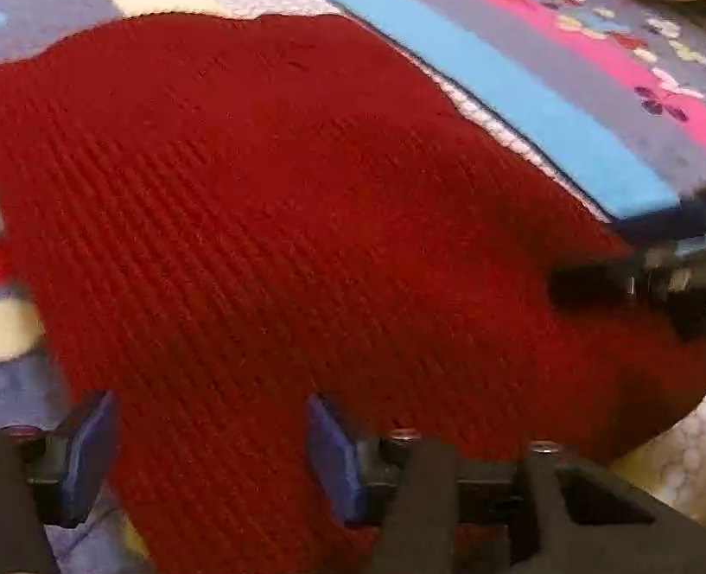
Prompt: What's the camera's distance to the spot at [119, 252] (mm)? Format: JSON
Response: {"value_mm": 190}

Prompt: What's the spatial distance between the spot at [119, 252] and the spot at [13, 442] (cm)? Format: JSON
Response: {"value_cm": 11.0}

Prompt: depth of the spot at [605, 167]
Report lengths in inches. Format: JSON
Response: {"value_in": 18.6}

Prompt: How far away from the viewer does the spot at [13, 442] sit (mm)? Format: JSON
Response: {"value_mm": 88}

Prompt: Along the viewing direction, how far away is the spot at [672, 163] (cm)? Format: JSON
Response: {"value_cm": 51.4}

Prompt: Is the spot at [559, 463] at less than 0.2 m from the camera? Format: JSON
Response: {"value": true}

